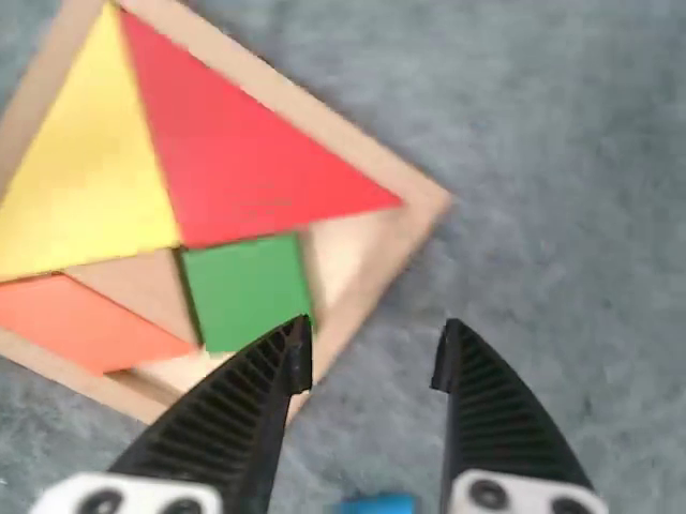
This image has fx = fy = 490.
Query: please estimate depth for the point at (435, 104)
Tell me briefly.
Result: In this image, the depth of the point at (435, 104) is roughly 15.5 cm.
Query: please estimate depth for the point at (442, 142)
Tell me briefly.
Result: In this image, the depth of the point at (442, 142) is roughly 15.8 cm.
Query: please estimate depth for the point at (187, 212)
Tell me briefly.
Result: In this image, the depth of the point at (187, 212) is roughly 15.2 cm.
Query: please estimate depth for the point at (400, 384)
Tell me briefly.
Result: In this image, the depth of the point at (400, 384) is roughly 18.1 cm.
Query: please estimate depth for the point at (420, 209)
Tell me briefly.
Result: In this image, the depth of the point at (420, 209) is roughly 15.5 cm.
Query: please estimate depth for the point at (304, 139)
Tell me briefly.
Result: In this image, the depth of the point at (304, 139) is roughly 14.7 cm.
Query: Find the distance between the point at (516, 460) and the camera. Tell me briefly.
Result: The range from the camera to the point at (516, 460) is 8.3 cm.
